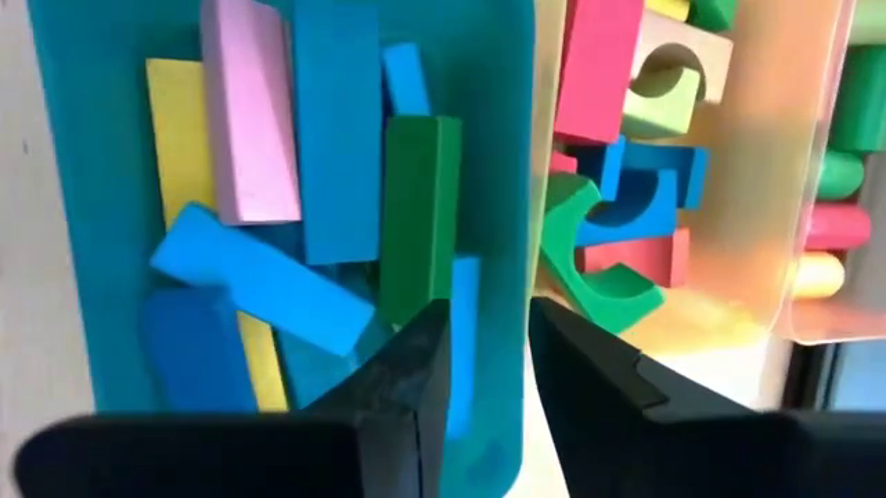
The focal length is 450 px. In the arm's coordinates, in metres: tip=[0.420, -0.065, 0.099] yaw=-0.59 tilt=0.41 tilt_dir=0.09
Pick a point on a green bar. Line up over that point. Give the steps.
Green bar: pixel (414, 208)
Going straight down, the gripper lands at: (422, 284)
Error right in the image ≈ -0.003 m
Error up in the image ≈ 0.027 m
Image right, in the arm's axes = (cos(yaw), sin(yaw)) = (cos(-0.59), sin(-0.59)) = (0.831, -0.556)
Image up, in the arm's axes = (-sin(yaw), cos(yaw)) = (0.556, 0.831)
Move = error right × image right + error up × image up = -0.003 × (0.831, -0.556) + 0.027 × (0.556, 0.831) = (0.013, 0.024) m
Goal = tip + move = (0.420, -0.065) + (0.013, 0.024) = (0.433, -0.041) m
Distance to move = √(0.013² + 0.024²) = 0.027 m
Lined up already (within 0.02 m)? 0.027 ≥ 0.02, so no
